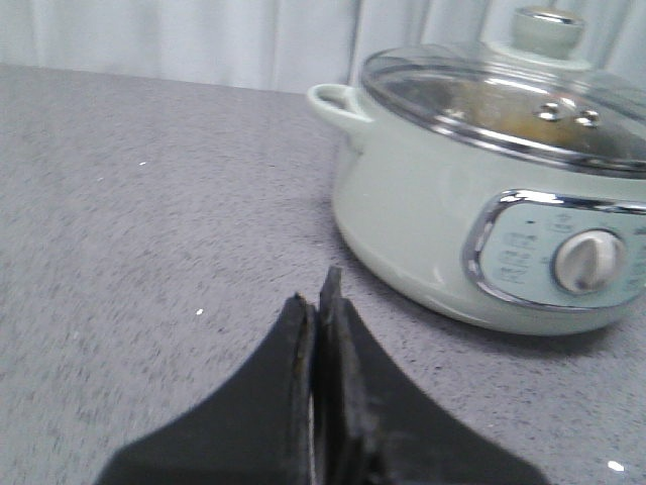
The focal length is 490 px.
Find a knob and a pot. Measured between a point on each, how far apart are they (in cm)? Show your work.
Knob: pixel (588, 262), depth ≈ 27.2 cm
Pot: pixel (490, 194), depth ≈ 27.5 cm
Gap across the image ≈ 6.4 cm
Depth gap = 27.5 − 27.2 = 0.3 cm
Straight-line distance = √(gap across the image² + depth gap²) = √(6.4² + 0.3²) = 6.4 cm
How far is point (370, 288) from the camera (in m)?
0.364
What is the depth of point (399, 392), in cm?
7.8
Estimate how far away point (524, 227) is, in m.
0.273
